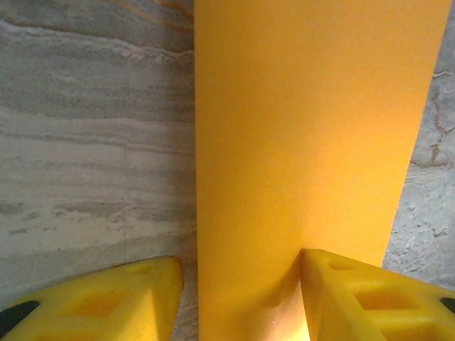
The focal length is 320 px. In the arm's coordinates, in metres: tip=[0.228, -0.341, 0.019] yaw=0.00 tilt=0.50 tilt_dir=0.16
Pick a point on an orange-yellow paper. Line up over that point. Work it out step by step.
Orange-yellow paper: pixel (318, 39)
Where the gripper would land: (236, 267)
Error right in the image ≈ 0.019 m
Error up in the image ≈ 0.062 m
Image right, in the arm's axes = (cos(yaw), sin(yaw)) = (cos(0.00), sin(0.00)) = (1.000, 0.000)
Image up, in the arm's axes = (-sin(yaw), cos(yaw)) = (0.000, 1.000)
Move = error right · image right + error up · image up = 0.019 · (1.000, 0.000) + 0.062 · (0.000, 1.000) = (0.019, 0.062) m
Goal = tip + move = (0.228, -0.341) + (0.019, 0.062) = (0.247, -0.279) m
Distance to move = √(0.019² + 0.062²) = 0.065 m
Lined up before the move (within 0.02 m)? 0.065 ≥ 0.02, so no
